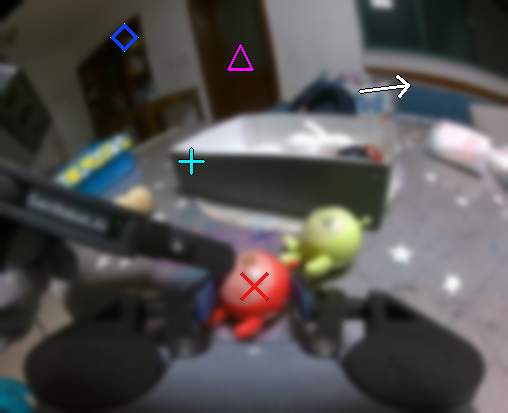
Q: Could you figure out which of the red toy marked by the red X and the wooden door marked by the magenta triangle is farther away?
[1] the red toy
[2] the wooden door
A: 2
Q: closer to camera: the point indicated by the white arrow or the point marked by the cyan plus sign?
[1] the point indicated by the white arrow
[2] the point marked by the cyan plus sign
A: 2
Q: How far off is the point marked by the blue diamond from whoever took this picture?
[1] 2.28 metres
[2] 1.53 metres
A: 1
